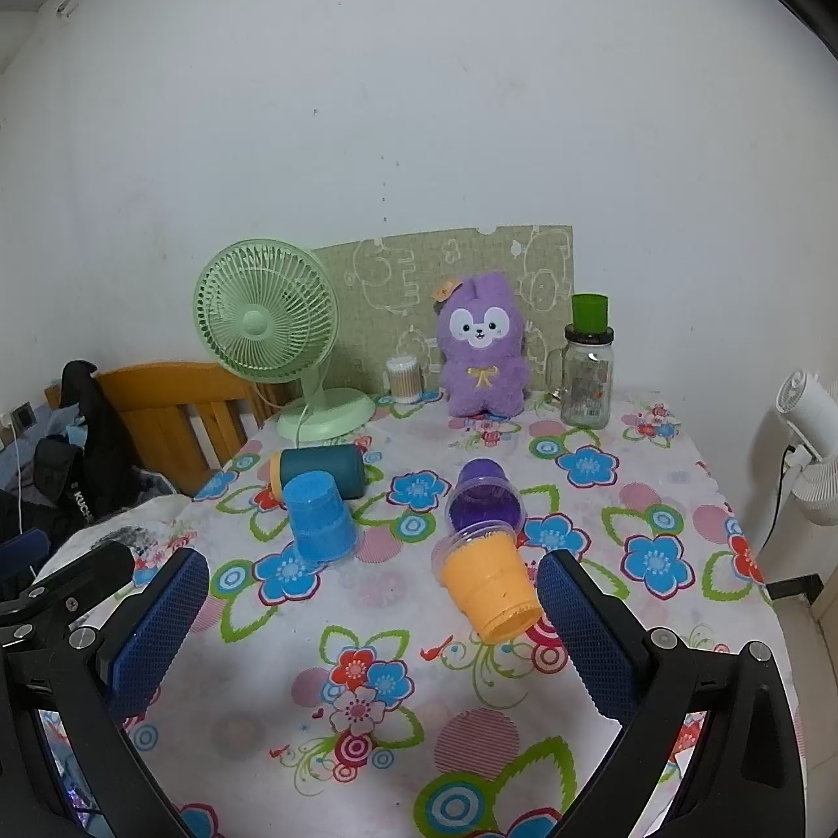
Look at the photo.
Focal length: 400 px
The physical width of the blue cup located at [320, 517] comes out to 6 centimeters.
As the crow flies, the table located at [505, 761] to the teal cup located at [320, 478] is 30 centimeters.
Seen from the camera, the table located at [505, 761] lies at a depth of 19 centimeters.
Physically, the blue cup located at [320, 517] is about 9 centimeters in length.
Measured point to point, the orange cup located at [492, 592] and the blue cup located at [320, 517] are 18 centimeters apart.
